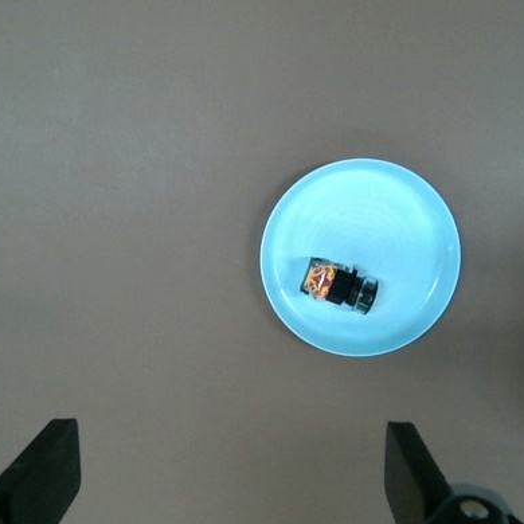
(1) Would the hand remain short of the plate at 362,214 following a 9 in forward move along its axis? Yes or no?
Solution: Yes.
(2) How far must the arm move sideways so the gripper is aligned with the plate at 362,214?
Solution: Right by 4.0 in.
(3) What's the tool-frame vertical offset between the gripper's line and the plate at 362,214?
Solution: Up by 2.7 in.
